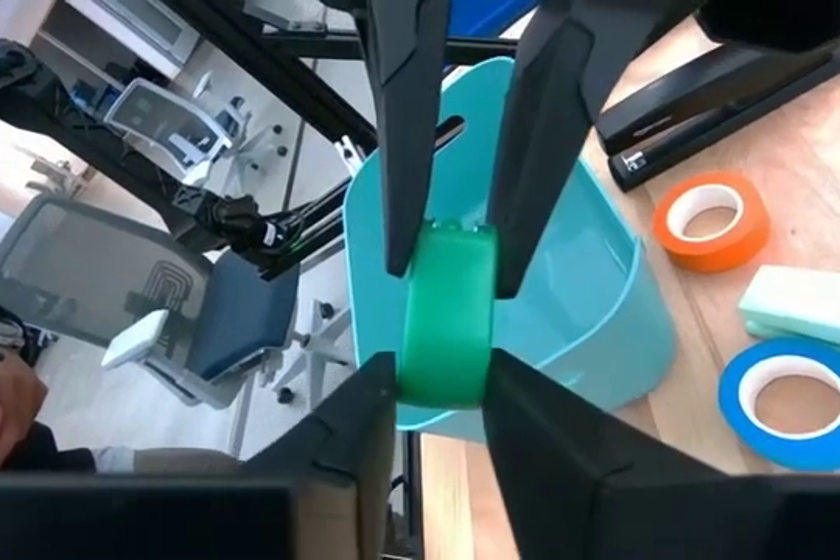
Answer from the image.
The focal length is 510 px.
Could you tell me the width of the green tape roll at (444, 336)?
A. 3.2 cm B. 1.6 cm
B. 1.6 cm
Actual length of the green tape roll at (444, 336), please.
A. 1.7 cm B. 3.6 cm C. 2.5 cm
B. 3.6 cm
Of the mint-green block and the green tape roll at (444, 336), which is a longer way from the camera?
A. the mint-green block B. the green tape roll
A. the mint-green block
